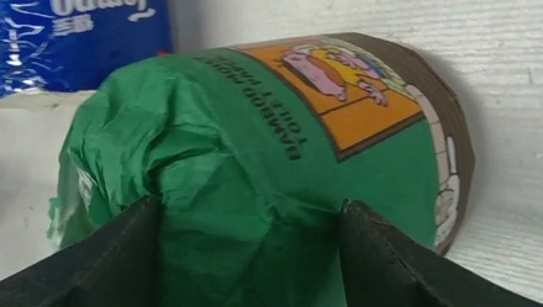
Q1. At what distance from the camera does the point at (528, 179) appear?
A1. 214 mm.

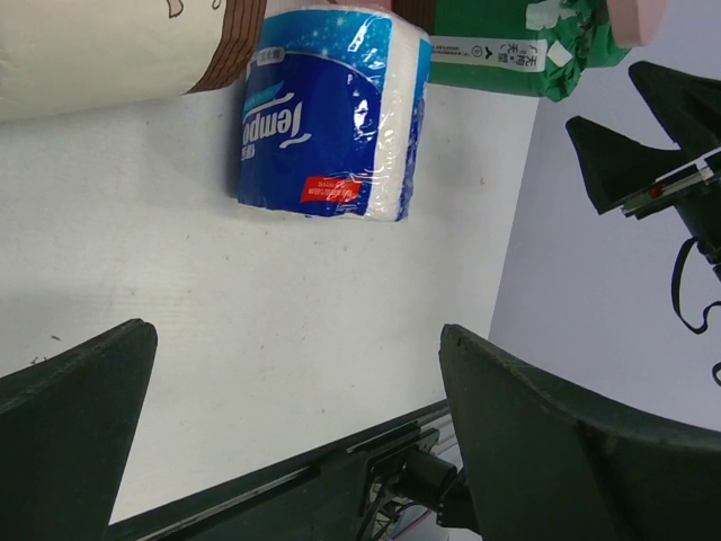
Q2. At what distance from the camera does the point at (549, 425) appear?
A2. 83 mm.

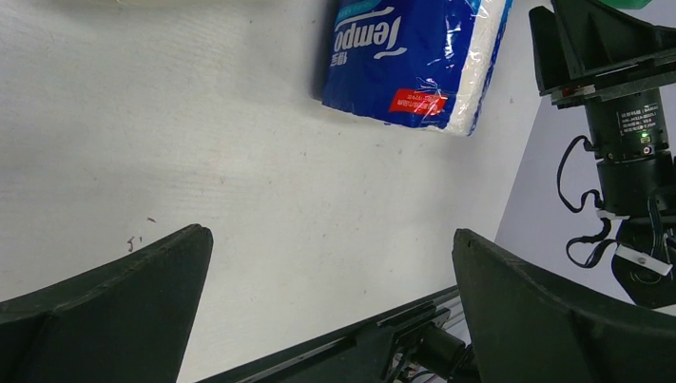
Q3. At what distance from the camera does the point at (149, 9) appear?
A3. 191 mm.

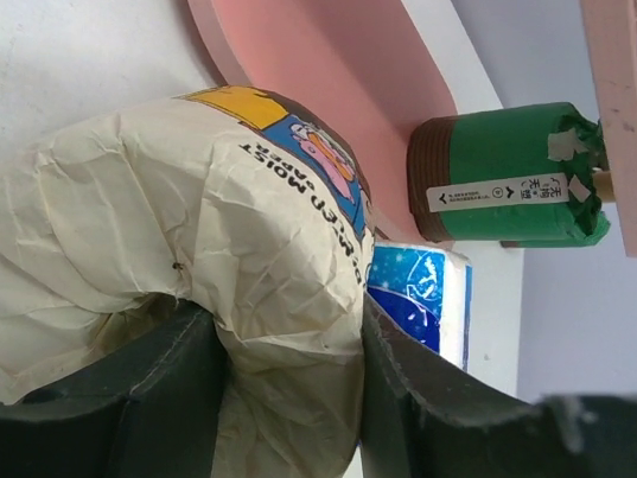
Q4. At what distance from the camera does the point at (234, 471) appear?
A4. 135 mm.

